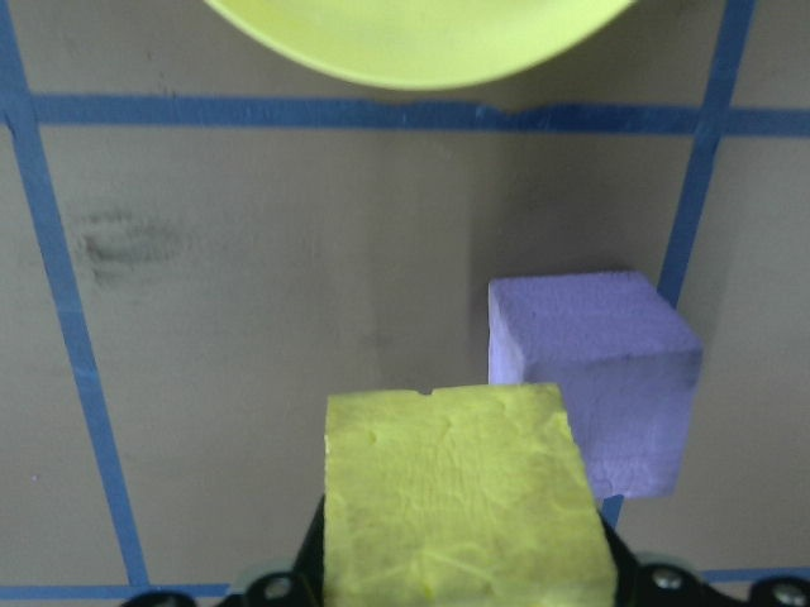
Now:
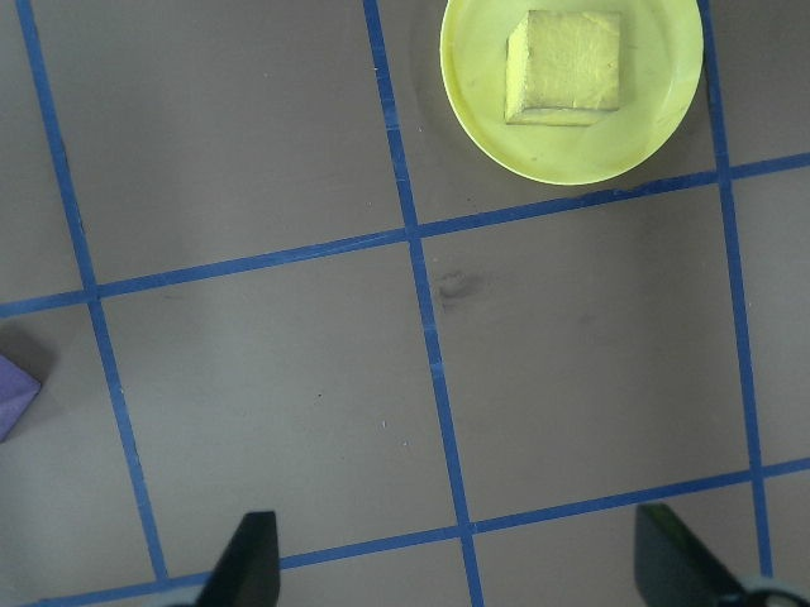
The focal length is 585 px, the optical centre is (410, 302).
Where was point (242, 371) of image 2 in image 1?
out of view
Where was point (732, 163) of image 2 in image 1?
[736, 100]
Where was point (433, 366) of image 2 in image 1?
[80, 371]
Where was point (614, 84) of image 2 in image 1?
out of view
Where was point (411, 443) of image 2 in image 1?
[46, 477]
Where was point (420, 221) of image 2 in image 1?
[35, 87]
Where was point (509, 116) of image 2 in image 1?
out of view
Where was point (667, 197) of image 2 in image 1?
[584, 145]
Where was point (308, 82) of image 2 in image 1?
out of view
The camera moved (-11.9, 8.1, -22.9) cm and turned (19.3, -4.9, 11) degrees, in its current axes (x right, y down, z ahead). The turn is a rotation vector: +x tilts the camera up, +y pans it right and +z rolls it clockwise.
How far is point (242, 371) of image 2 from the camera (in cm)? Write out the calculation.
In image 1: out of view, so can't triangulate
Estimated depth ~ 44.9 cm
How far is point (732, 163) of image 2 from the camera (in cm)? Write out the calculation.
In image 1: (736, 100)
Lens distortion: small
Corrected for the turn = (736, 100) rotated by (-19.3, 4.9, -11) degrees = (752, 238)
Parallax in y = 238 - 163 = 75 px
Pixels from centre = 238 - 302 = -64 px
Depth = (focal length * move down - pixels from centre * move ahead) / parallax = (585 * 8.1 - (-64) * (-22.9)) / 75 = (4738.5 - 1465.6) / 75 = 3272.9 / 75 = 43.6 cm
